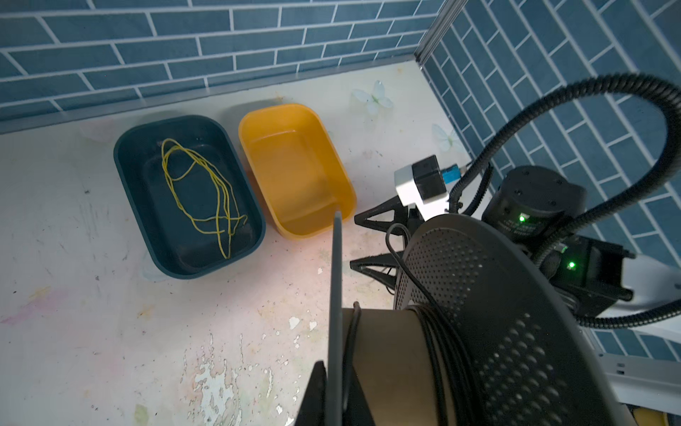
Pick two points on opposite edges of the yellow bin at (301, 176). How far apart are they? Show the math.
Actual size ≈ 16.5 cm
Opposite edges: (258, 184), (335, 151)
Apparent size = √((335 − 258)² + (184 − 151)²) = 84 px
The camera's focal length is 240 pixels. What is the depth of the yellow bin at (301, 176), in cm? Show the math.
Distance = focal length × actual size ÷ apparent size = 240 × 16.5 ÷ 84 = 47.1 cm
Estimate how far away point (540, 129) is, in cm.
58.1
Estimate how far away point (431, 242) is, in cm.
14.5
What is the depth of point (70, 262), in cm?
35.9
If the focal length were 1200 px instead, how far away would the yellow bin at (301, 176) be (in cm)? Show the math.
Distance = focal length × actual size ÷ apparent size = 1200 × 16.5 ÷ 84 = 235.7 cm
